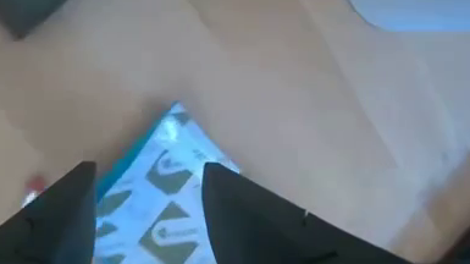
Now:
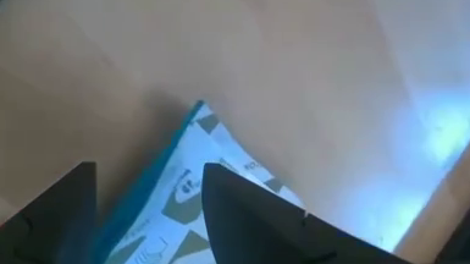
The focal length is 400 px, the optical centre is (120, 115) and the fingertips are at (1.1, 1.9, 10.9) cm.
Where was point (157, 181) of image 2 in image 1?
[138, 149]
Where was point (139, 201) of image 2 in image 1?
[127, 162]
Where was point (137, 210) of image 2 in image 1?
[123, 169]
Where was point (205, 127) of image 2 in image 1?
[180, 121]
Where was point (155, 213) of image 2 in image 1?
[139, 176]
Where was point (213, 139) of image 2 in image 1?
[185, 130]
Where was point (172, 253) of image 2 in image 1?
[156, 216]
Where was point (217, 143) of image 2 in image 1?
[189, 133]
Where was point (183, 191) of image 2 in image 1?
[163, 166]
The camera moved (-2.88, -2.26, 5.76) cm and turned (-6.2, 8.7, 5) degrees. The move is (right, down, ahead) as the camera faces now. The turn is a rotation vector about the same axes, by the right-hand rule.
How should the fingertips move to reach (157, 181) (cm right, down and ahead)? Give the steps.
Match in image 1: (138, 149)
Lens distortion: small
Without the rotation = (138, 149) rotated by (6.2, -8.7, -5) degrees = (78, 107)
Disparity in x = 78 − 157 = -79 px
Pixels from centre = 78 − 120 = -42 px
Depth = (focal length × move right − pixels from centre × move ahead) / disparity = (400 × (-2.88) − (-42) × 5.76) / (-79) = (-1152 − (-241.92)) / (-79) = -910.08 / (-79) = 11.5 cm
Right of the camera = (x − centre x) × depth / focal length = (157 − 120) × 11.5 / 400 = 1.1 cm
Down from the camera = (y − centre y) × depth / focal length = (181 − 115) × 11.5 / 400 = 1.9 cm
From the fingertips = (right, down, depth) − fingertips = (1.1, 1.9, 11.5) − (1.1, 1.9, 10.9) = (0.0, 0.0, 0.6) cm
If I closed now, would that point be between the fingertips? maybe
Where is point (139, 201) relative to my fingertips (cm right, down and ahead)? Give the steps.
Match in image 1: (127, 162)
Lens distortion: small
Without the rotation = (127, 162) rotated by (6.2, -8.7, -5) degrees = (68, 121)
Disparity in y = 121 − 201 = -80 px
Pixels from centre = 121 − 115 = 6 px
Depth = (focal length × move down − pixels from centre × move ahead) / disparity = (400 × (-2.26) − 6 × 5.76) / (-80) = (-904 − 34.56) / (-80) = -938.56 / (-80) = 11.7 cm
Right of the camera = (x − centre x) × depth / focal length = (139 − 120) × 11.7 / 400 = 0.6 cm
Down from the camera = (y − centre y) × depth / focal length = (201 − 115) × 11.7 / 400 = 2.5 cm
From the fingertips = (right, down, depth) − fingertips = (0.6, 2.5, 11.7) − (1.1, 1.9, 10.9) = (-0.5, 0.6, 0.8) cm
If I closed now, would that point be between the fingertips? maybe
